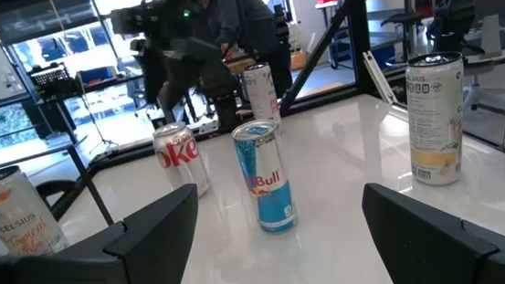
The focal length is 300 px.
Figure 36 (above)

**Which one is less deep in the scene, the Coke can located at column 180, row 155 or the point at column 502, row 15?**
Coke can located at column 180, row 155

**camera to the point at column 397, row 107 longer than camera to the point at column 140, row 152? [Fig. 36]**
nope

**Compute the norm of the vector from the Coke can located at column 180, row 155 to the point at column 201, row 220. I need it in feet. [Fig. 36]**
0.3

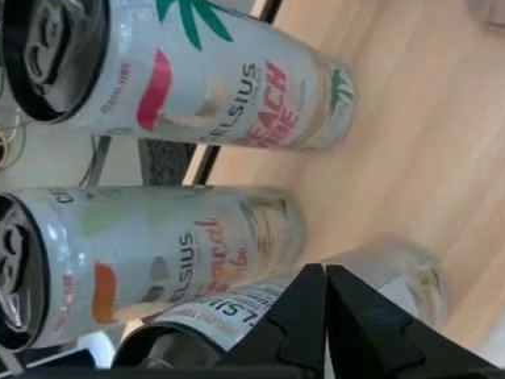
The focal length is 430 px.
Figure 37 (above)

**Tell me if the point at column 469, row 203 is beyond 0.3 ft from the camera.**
yep

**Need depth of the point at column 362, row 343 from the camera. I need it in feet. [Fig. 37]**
0.2

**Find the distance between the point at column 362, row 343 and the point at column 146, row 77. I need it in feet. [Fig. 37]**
0.3

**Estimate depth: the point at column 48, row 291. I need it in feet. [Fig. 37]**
0.4

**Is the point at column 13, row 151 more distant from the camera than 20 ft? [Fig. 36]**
nope

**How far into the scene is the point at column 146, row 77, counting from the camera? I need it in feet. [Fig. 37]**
0.4

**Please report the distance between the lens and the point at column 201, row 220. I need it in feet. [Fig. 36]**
1.5

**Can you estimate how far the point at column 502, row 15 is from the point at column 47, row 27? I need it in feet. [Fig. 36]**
14.4

